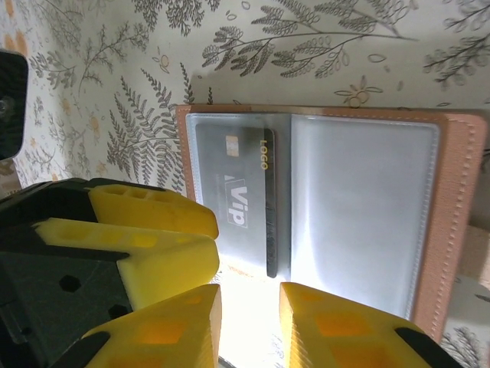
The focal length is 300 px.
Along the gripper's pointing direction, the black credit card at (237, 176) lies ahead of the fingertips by eight centimetres.
